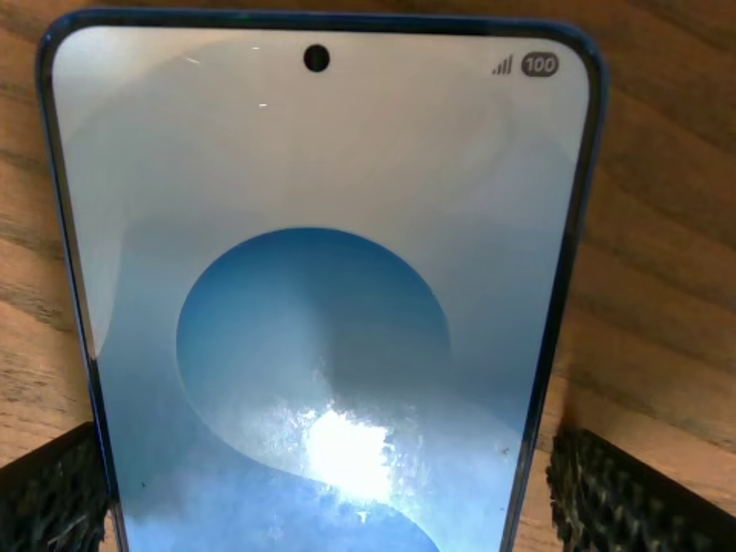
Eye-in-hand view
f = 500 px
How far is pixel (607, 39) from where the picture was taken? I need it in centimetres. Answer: 7.2 centimetres
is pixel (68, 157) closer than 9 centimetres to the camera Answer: yep
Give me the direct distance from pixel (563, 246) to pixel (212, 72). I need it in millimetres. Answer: 54 millimetres
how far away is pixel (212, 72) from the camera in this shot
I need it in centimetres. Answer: 6.3 centimetres
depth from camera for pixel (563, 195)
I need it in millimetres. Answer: 71 millimetres
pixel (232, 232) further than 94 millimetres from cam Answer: nope
